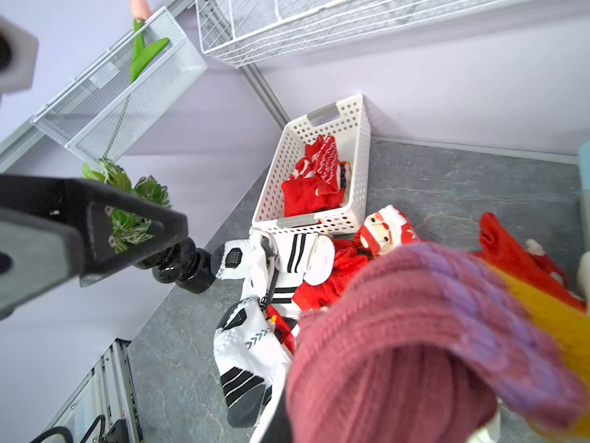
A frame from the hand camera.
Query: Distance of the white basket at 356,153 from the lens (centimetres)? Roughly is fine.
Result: 43 cm
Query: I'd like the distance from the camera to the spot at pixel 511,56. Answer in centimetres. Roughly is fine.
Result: 28 cm
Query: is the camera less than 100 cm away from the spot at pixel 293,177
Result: yes
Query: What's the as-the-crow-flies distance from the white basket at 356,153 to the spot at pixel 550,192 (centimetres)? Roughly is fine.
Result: 27 cm
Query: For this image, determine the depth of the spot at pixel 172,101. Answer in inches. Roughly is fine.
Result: 19 in
